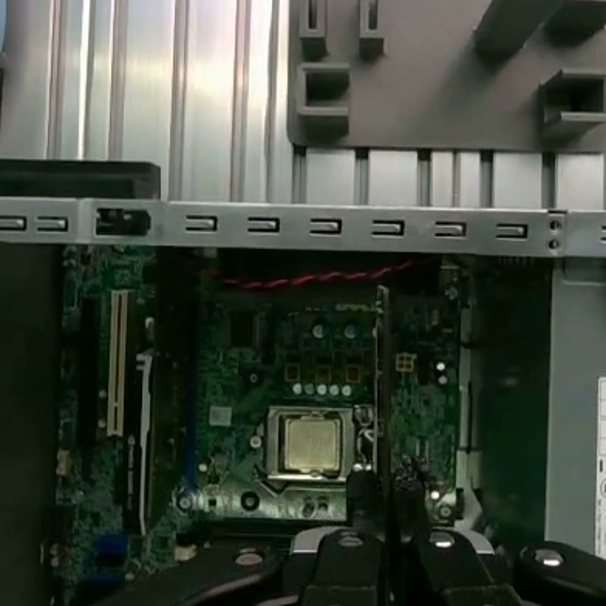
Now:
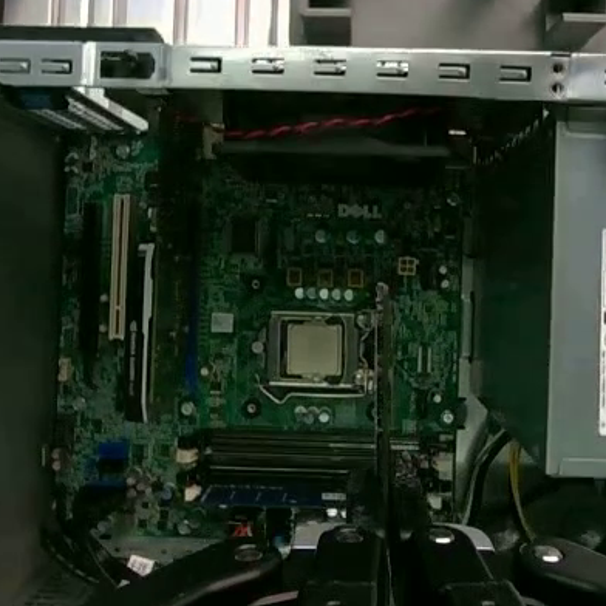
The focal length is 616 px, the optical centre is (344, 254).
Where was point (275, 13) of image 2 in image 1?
[273, 97]
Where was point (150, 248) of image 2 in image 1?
[148, 360]
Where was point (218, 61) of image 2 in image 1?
[214, 219]
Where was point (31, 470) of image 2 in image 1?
[29, 567]
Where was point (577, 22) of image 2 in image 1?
[575, 121]
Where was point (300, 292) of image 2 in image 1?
[298, 388]
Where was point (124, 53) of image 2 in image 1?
[120, 210]
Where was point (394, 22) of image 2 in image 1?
[392, 112]
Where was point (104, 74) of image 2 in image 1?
[100, 232]
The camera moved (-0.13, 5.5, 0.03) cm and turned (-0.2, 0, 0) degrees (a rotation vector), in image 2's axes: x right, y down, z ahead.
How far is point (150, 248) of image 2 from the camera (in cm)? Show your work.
Same point in image 1: (148, 360)
Lens distortion: small
Without the rotation = (148, 360) rotated by (0.2, 0, 0) degrees = (148, 358)
Disparity in y = 358 - 248 = 110 px
Pixels from centre = 358 - 254 = 104 px
Depth = (focal length * move down - pixels from centre * move ahead) / disparity = (616 * 5.5 - 104 * 0.03) / 110 = (3388 - 3.12) / 110 = 3384.88 / 110 = 30.8 cm
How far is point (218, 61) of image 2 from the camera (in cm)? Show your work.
Same point in image 1: (214, 219)
Lens distortion: small
Without the rotation = (214, 219) rotated by (0.2, 0, 0) degrees = (214, 217)
Disparity in y = 217 - 61 = 156 px
Pixels from centre = 217 - 254 = -37 px
Depth = (focal length * move down - pixels from centre * move ahead) / disparity = (616 * 5.5 - (-37) * 0.03) / 156 = (3388 - (-1.11)) / 156 = 3389.11 / 156 = 21.7 cm
